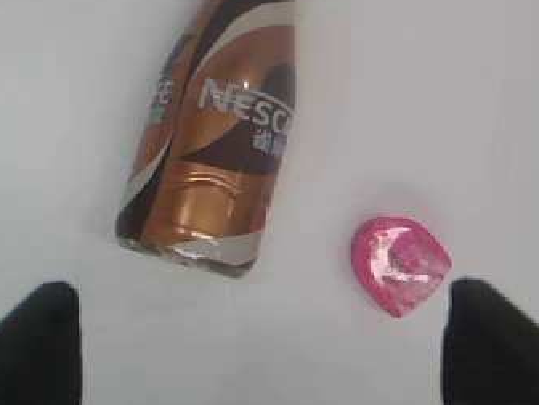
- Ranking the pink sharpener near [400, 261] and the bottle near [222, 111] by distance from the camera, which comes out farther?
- the pink sharpener
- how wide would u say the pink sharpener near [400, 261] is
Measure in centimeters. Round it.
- 4 cm
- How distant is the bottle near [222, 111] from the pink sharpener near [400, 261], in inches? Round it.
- 4 in
